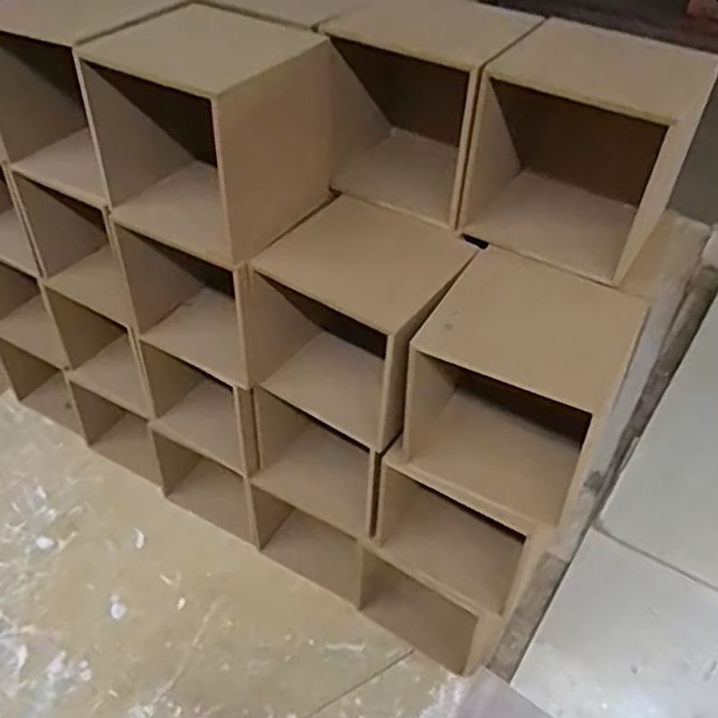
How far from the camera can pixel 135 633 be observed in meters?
0.625

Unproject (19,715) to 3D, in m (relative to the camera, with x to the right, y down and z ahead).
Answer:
(-0.271, 0.285, 0.573)

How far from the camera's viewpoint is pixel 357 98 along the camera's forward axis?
19.73 inches

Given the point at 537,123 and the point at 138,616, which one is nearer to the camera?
the point at 537,123

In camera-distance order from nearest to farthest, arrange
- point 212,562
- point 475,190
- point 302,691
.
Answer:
point 475,190, point 302,691, point 212,562

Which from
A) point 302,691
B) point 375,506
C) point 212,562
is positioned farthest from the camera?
point 212,562

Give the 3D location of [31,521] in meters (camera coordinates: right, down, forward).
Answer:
(-0.320, 0.159, 0.700)

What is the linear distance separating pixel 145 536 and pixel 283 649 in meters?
0.180

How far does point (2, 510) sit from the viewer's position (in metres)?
0.705

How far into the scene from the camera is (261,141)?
1.430ft

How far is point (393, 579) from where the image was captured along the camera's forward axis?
66.2 centimetres

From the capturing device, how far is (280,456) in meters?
0.618

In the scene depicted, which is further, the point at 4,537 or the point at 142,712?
the point at 4,537

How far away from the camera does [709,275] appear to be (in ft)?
3.437

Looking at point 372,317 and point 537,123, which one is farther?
point 537,123

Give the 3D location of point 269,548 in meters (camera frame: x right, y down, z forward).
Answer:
(-0.087, 0.183, 0.697)

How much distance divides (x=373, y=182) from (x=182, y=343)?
0.212 metres

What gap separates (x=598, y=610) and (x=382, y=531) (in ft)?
0.781

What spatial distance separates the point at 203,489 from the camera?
740mm

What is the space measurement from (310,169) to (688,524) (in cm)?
52.0

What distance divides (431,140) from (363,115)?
0.113 metres

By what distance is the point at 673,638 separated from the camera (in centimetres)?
63.6

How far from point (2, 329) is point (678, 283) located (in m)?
0.869
